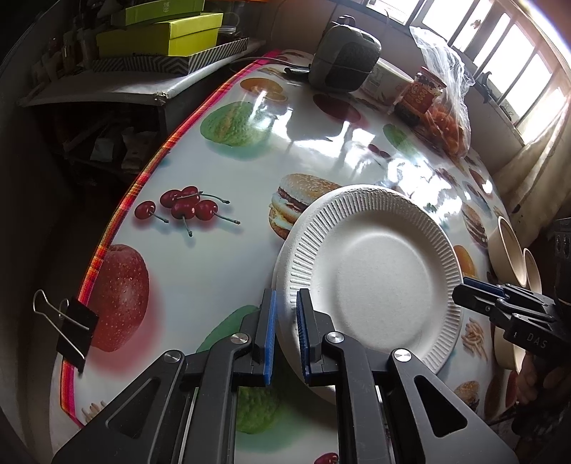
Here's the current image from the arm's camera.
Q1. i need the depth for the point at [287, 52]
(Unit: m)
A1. 0.402 m

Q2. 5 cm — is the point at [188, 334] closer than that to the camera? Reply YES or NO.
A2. NO

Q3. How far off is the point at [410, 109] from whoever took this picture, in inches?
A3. 13.3 in

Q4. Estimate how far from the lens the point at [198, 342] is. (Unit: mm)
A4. 122 mm

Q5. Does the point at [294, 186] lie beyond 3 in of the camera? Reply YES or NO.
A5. YES

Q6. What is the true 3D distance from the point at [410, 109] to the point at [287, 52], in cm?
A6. 32.9 cm

